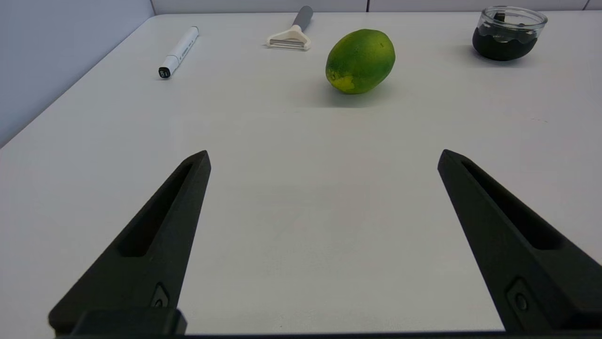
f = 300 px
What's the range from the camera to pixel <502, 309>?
81 millimetres.
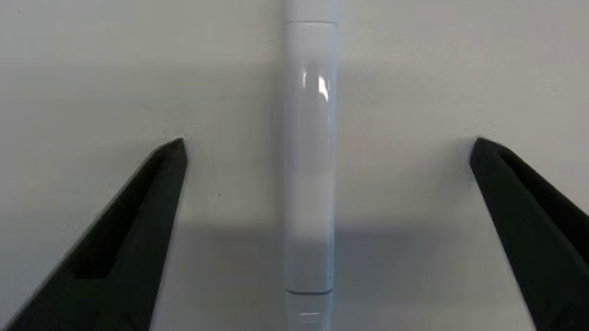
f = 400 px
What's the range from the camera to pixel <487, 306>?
139 millimetres.
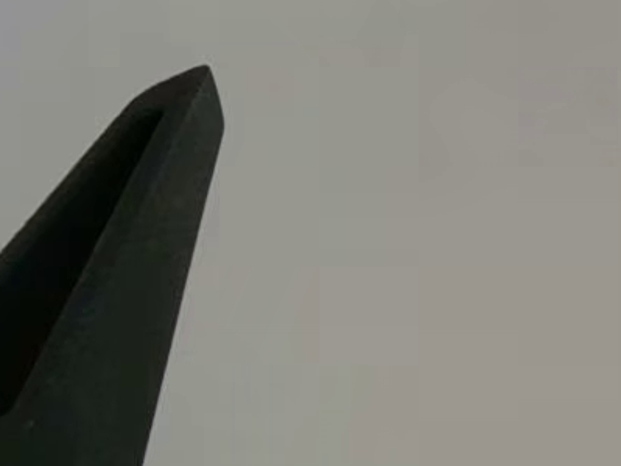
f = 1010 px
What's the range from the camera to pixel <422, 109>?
260 millimetres.
